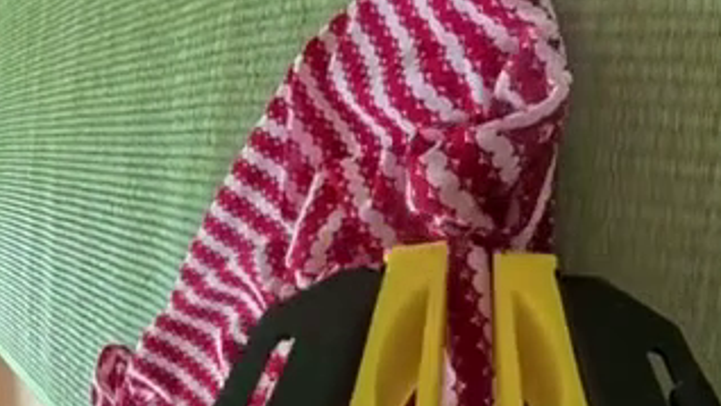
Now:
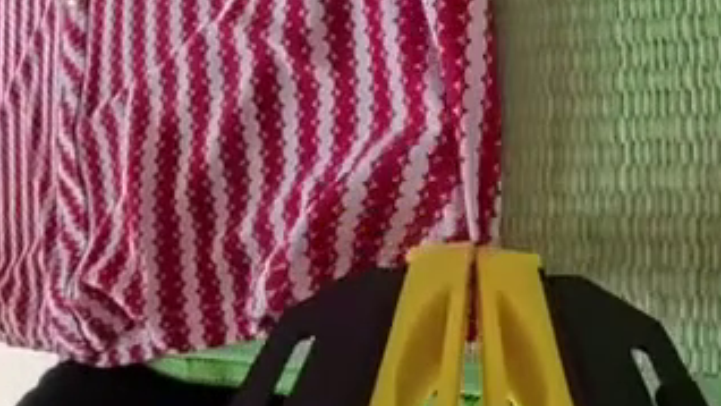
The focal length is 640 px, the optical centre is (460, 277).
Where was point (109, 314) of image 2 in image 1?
moved
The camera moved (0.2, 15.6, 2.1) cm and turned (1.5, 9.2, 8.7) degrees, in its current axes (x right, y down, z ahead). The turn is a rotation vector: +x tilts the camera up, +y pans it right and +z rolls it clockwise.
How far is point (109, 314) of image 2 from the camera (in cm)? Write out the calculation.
Same point in image 1: it moved, so can't triangulate
Depth ~ 22.8 cm
